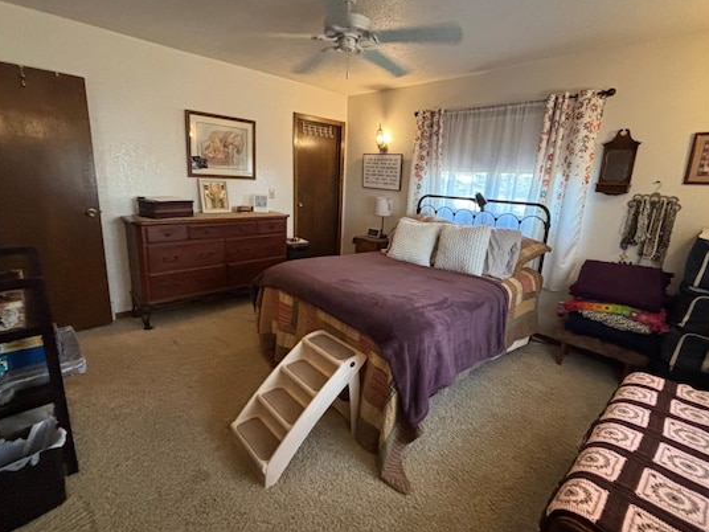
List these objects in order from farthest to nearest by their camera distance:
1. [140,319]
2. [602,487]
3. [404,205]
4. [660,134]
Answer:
1. [404,205]
2. [140,319]
3. [660,134]
4. [602,487]

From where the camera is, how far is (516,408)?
2220 mm

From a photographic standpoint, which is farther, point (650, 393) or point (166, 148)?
point (166, 148)

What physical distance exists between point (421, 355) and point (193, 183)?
9.58ft

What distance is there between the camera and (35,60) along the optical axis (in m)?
2.50

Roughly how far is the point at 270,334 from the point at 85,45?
8.77 feet

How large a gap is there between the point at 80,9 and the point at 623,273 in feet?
14.3

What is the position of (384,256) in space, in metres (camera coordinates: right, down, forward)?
(0.27, -0.09, 3.12)

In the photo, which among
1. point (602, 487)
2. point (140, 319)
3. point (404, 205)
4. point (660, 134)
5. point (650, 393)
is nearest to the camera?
point (602, 487)

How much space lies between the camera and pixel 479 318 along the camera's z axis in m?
2.14

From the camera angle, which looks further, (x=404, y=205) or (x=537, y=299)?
(x=404, y=205)

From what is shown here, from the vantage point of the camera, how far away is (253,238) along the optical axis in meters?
3.54

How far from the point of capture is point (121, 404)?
2.07 meters

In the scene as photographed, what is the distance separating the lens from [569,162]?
2.91 meters

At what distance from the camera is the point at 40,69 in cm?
248

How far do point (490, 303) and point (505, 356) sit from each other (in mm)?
876

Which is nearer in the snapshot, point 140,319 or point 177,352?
point 177,352

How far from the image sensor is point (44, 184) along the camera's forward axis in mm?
2600

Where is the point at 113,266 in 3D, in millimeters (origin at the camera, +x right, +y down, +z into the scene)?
(-2196, 3, 3152)

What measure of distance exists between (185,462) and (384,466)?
952 millimetres

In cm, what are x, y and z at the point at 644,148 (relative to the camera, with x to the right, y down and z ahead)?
(220, -89, 262)

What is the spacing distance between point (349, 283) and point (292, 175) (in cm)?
248

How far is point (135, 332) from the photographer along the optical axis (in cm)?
296
